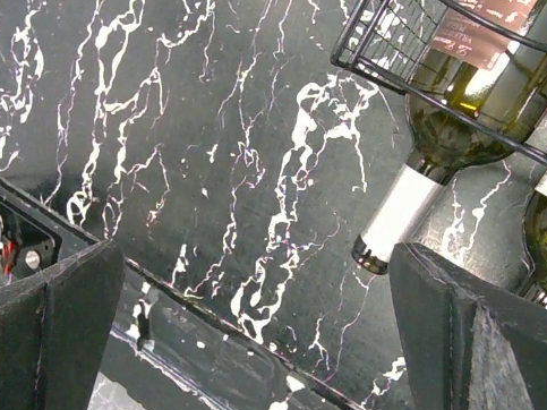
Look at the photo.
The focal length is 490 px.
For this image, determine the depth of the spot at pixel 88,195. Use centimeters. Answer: 48.6
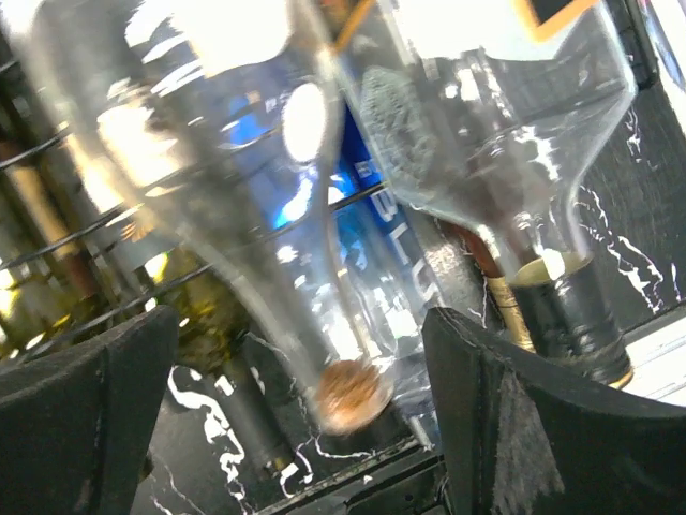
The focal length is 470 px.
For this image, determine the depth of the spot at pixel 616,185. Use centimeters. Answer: 30.8
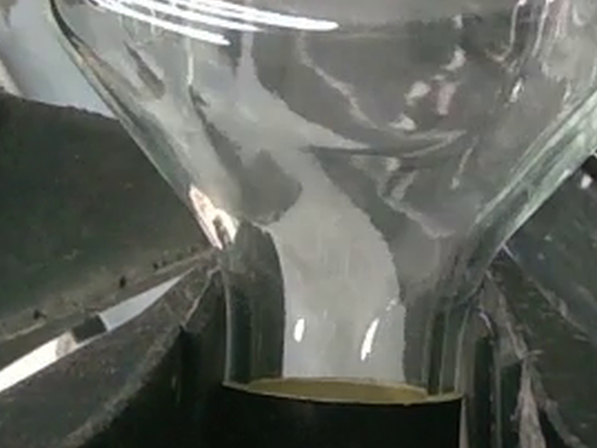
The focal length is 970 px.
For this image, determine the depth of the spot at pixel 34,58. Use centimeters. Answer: 84.5
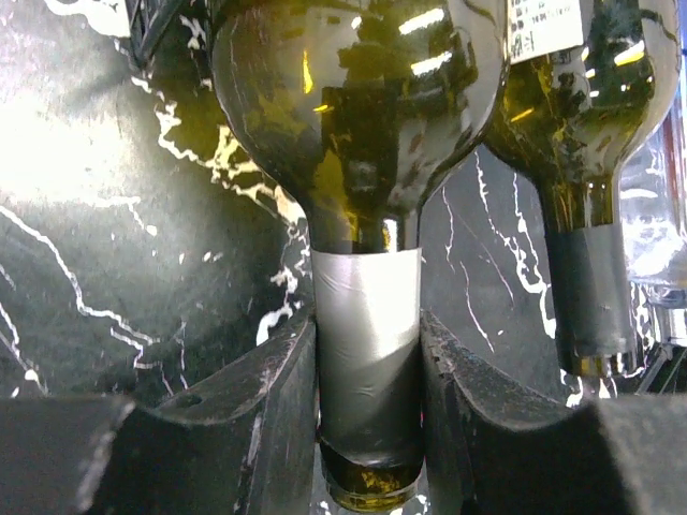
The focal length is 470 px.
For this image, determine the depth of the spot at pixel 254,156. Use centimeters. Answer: 11.4
